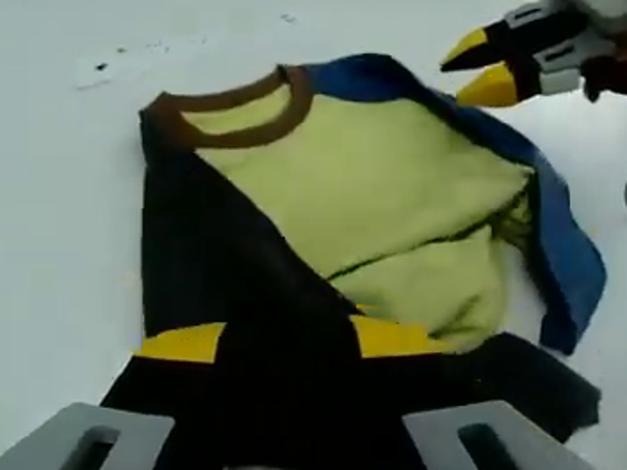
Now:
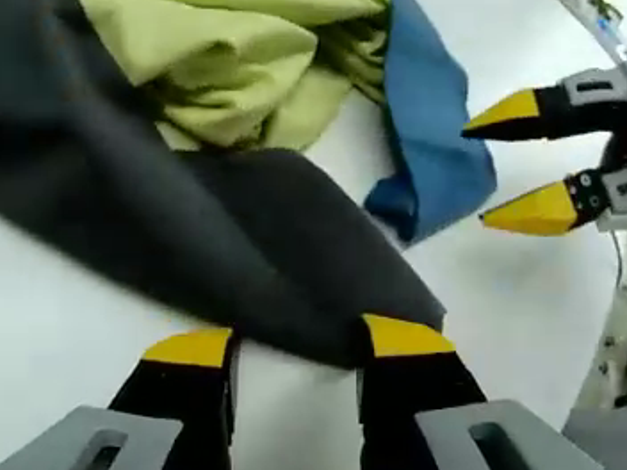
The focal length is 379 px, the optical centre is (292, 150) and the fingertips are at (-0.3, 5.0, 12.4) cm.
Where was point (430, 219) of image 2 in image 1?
[581, 333]
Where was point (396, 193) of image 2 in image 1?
[559, 325]
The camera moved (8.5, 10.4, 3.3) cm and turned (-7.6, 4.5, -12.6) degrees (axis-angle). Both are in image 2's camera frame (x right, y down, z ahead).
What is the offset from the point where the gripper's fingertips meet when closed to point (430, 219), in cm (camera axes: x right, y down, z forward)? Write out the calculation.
In image 1: (581, 333)
Lens distortion: too large to triangulate
Estimated depth ≈ 17.6 cm
Right of the camera ≈ 6.8 cm
Down from the camera ≈ 3.4 cm
From the fingertips = (right, down, depth) − fingertips = (6.8, 3.4, 17.6) − (-0.3, 5.0, 12.4) = (7.1, -1.6, 5.2) cm
If I closed now, would that point be between the fingertips? no
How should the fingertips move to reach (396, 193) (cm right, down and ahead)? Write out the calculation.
In image 1: (559, 325)
Lens distortion: too large to triangulate
Estimated depth ≈ 18.1 cm
Right of the camera = (x − centre x) × depth / focal length = (396 − 292) × 18.1 / 379 = 5.0 cm
Down from the camera = (y − centre y) × depth / focal length = (193 − 150) × 18.1 / 379 = 2.1 cm
From the fingertips = (right, down, depth) − fingertips = (5.0, 2.1, 18.1) − (-0.3, 5.0, 12.4) = (5.3, -2.9, 5.7) cm
If I closed now, would that point be between the fingertips? no
